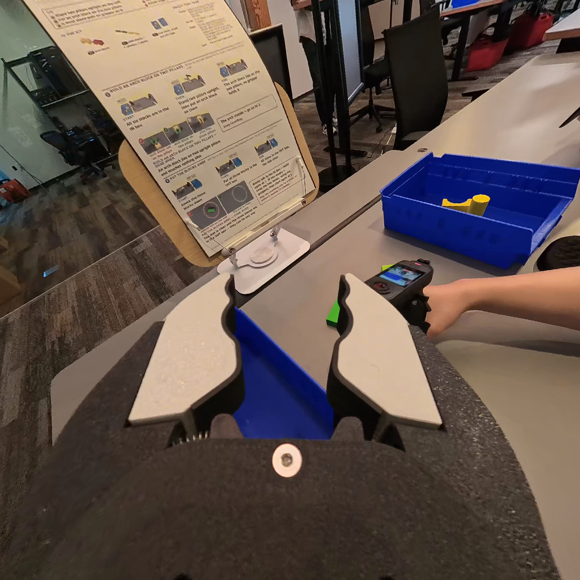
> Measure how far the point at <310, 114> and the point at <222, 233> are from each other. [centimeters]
447.6 centimeters
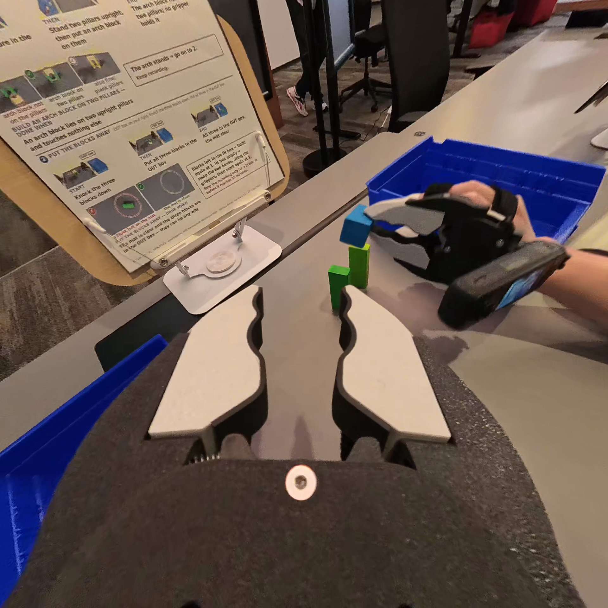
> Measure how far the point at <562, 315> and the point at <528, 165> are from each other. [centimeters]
26.8 centimeters
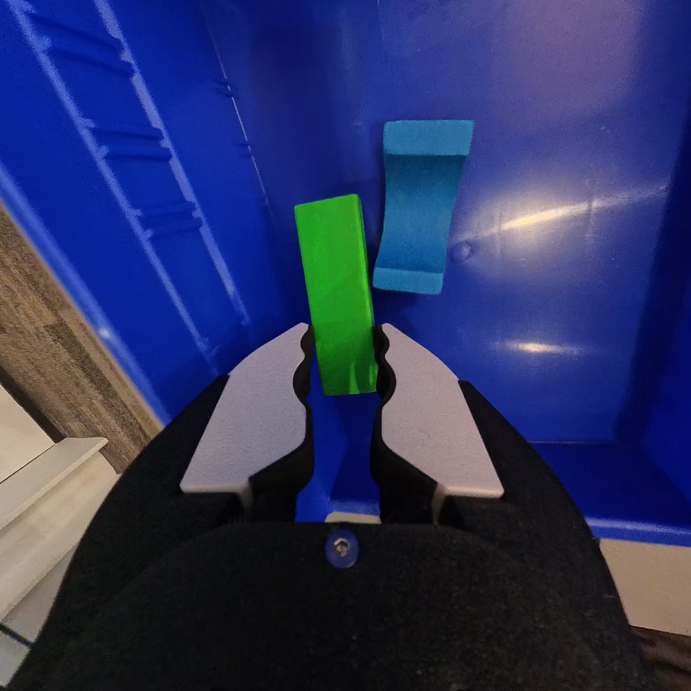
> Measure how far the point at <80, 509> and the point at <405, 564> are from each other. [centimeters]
267.0 centimeters
